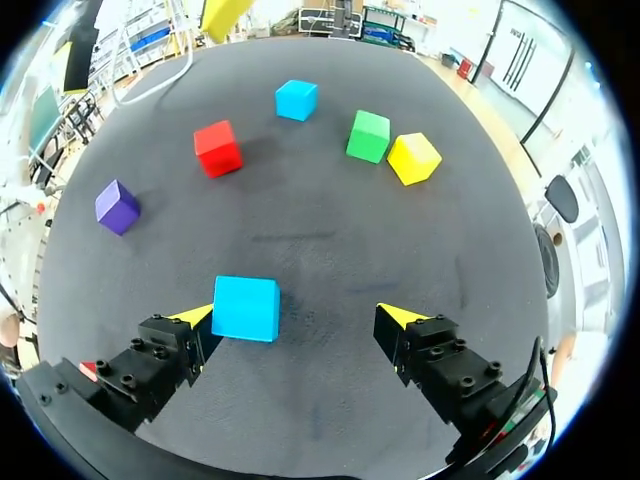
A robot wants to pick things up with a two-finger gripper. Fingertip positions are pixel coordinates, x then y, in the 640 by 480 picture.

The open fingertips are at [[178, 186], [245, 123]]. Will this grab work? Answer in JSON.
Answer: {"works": true}

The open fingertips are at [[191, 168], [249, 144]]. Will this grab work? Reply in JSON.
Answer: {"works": true}

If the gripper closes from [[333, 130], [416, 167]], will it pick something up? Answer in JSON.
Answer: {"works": false, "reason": "blocked"}

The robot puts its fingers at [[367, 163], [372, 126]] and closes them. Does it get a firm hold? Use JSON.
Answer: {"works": true}

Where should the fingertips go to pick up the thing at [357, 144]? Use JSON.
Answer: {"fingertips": [[348, 170], [394, 130]]}

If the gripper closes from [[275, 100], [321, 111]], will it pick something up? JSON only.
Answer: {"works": true}

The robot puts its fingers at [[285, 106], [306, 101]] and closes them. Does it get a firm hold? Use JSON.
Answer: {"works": false, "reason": "too_narrow"}

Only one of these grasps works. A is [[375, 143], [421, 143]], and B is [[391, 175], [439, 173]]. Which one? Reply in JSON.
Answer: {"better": "B", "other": "slips"}

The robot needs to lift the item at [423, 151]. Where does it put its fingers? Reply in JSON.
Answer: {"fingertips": [[391, 140], [432, 189]]}

